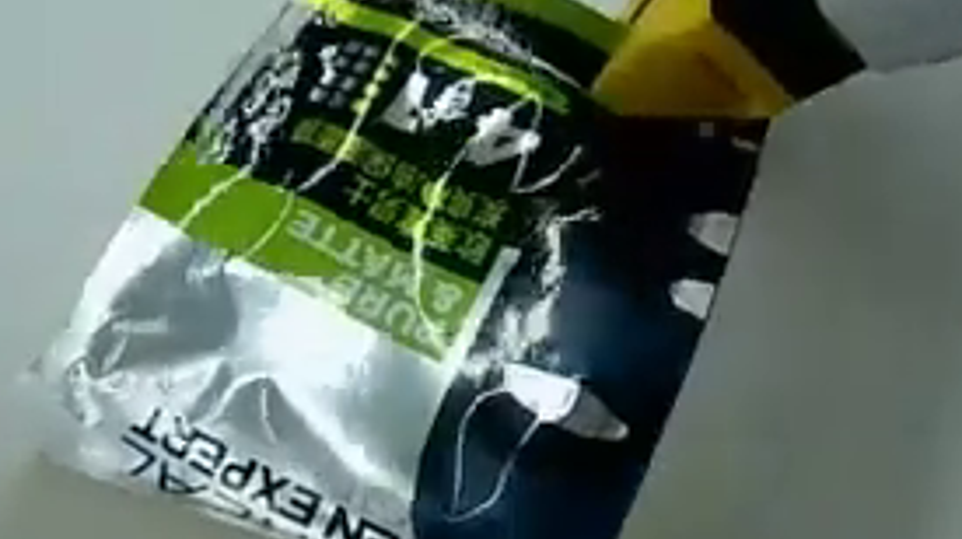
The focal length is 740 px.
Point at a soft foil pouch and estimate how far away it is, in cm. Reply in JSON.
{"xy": [386, 323], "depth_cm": 14.4}
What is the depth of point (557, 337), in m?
0.143
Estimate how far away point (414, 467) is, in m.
0.133
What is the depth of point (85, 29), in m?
0.175
